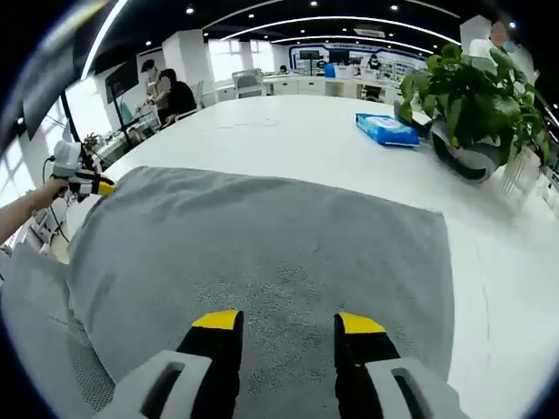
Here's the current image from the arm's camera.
The spot at pixel (374, 90) has a depth from the camera of 156.9 in.
From the camera's viewpoint, the farther of the spot at pixel (313, 137) and the spot at pixel (262, 192) is the spot at pixel (313, 137).
The camera sees the spot at pixel (396, 257) at a depth of 6.3 in.
The spot at pixel (379, 272) sits 6.0 in from the camera.
From the camera's viewpoint, the closer of the spot at pixel (386, 226) and the spot at pixel (364, 314) is the spot at pixel (364, 314).
Going straight from the spot at pixel (262, 192) to the spot at pixel (313, 137) covers 8.7 in.
